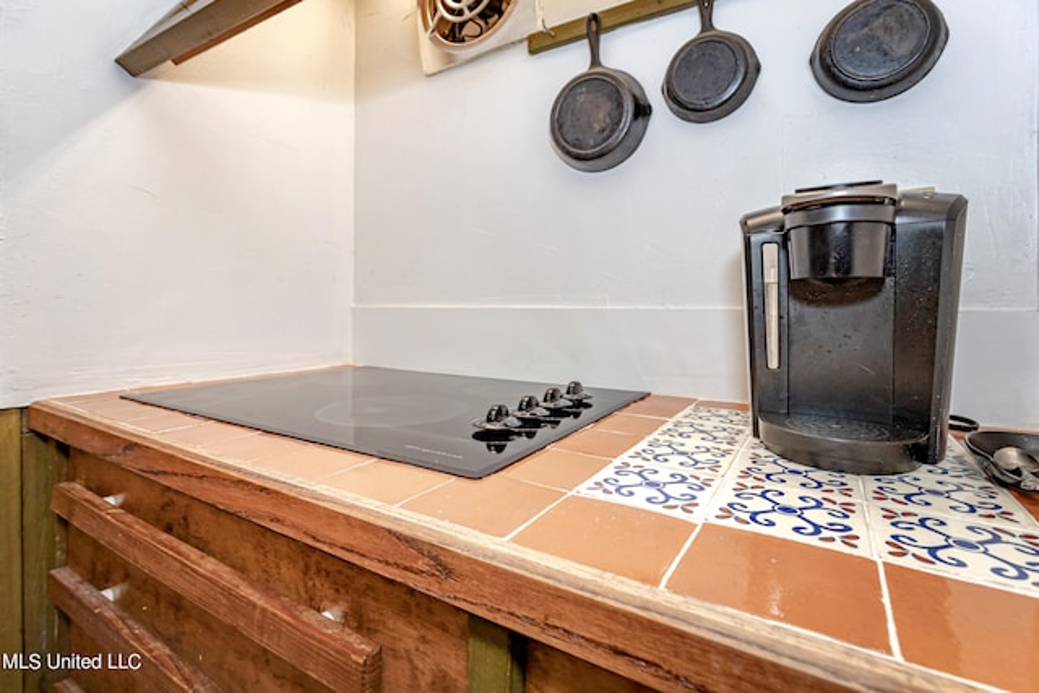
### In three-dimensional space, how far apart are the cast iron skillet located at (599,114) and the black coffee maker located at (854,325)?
55.4 centimeters

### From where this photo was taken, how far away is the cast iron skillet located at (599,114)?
95.7 centimeters

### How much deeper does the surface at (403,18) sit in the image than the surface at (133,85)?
31.4 centimeters

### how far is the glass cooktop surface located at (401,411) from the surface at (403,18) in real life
96.7 centimeters

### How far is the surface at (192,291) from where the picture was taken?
105.3 centimeters

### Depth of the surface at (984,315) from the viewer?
72.0 centimeters

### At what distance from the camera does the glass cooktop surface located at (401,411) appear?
79.5 centimeters

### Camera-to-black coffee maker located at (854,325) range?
62.9 centimeters

